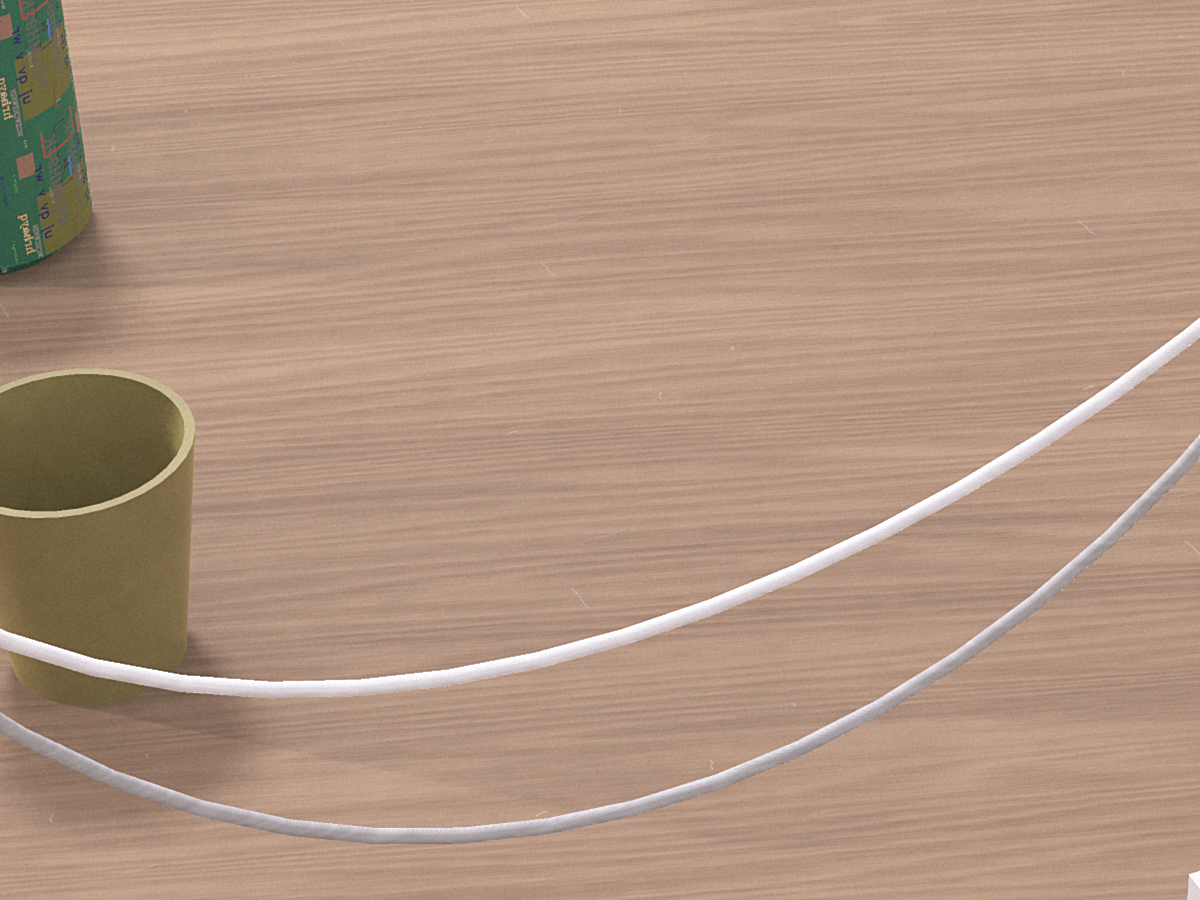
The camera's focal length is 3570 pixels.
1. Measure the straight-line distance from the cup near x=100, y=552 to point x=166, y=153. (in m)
The distance is about 0.34m.
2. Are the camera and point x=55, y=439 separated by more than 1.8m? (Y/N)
N.
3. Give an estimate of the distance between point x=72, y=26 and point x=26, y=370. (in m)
About 0.25m.
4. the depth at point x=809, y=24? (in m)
Maybe 1.39m.
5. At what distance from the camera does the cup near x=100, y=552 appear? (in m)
About 1.03m.
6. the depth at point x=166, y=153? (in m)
It's roughly 1.34m from the lens.
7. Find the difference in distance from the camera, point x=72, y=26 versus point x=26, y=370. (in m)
Depth difference is 0.20m.
